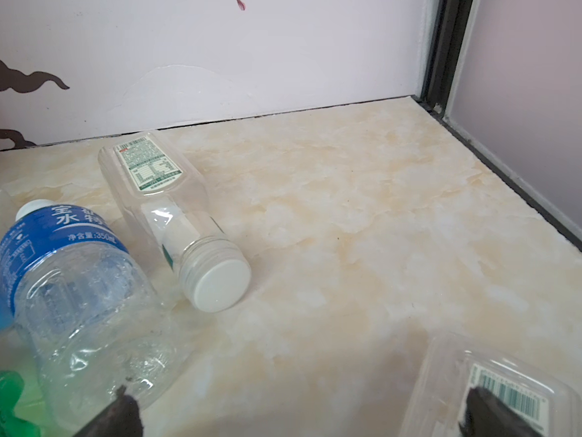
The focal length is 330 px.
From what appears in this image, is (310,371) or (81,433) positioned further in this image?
(310,371)

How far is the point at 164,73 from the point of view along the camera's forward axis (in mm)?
427

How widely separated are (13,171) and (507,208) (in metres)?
0.486

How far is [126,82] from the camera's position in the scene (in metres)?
0.425

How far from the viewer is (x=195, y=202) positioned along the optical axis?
23.3cm

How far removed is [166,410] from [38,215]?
0.131 metres

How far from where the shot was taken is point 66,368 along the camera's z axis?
14.9 centimetres

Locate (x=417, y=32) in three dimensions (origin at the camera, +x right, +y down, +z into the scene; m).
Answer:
(0.176, -0.241, 0.457)

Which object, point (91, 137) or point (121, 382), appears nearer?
point (121, 382)

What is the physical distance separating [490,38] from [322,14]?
0.203 metres

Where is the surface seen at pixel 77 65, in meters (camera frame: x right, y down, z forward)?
(-0.252, -0.170, 0.406)

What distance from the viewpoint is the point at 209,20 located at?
40.9 cm

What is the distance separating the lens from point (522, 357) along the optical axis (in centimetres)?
18.9

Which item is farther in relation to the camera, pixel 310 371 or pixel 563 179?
pixel 563 179

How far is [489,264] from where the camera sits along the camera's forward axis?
23.8 cm

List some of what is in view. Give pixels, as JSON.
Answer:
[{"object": "flat clear bottle", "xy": [510, 379]}, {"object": "white-capped clear bottle", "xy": [169, 213]}]

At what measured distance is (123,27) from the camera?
39.5cm

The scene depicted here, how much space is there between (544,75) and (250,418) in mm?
384
